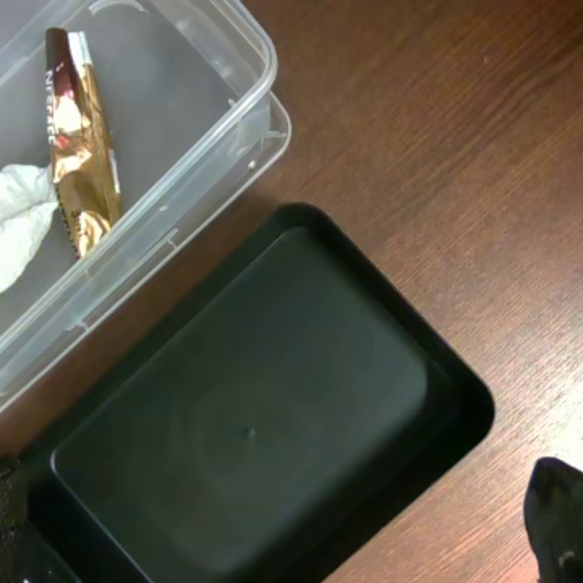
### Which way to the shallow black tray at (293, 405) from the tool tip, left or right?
From what I can see, right.

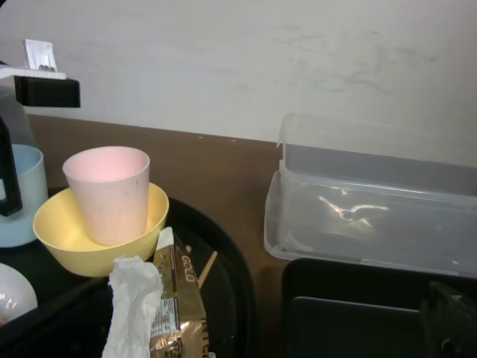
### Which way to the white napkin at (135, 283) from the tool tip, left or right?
From what I can see, left.

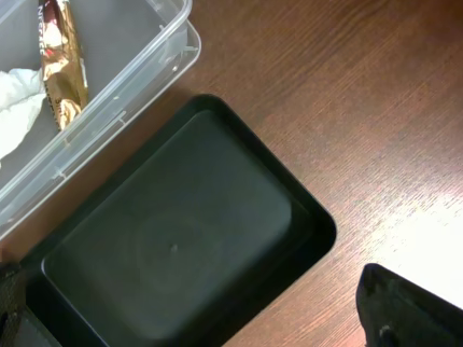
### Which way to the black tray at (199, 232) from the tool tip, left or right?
From what I can see, right.

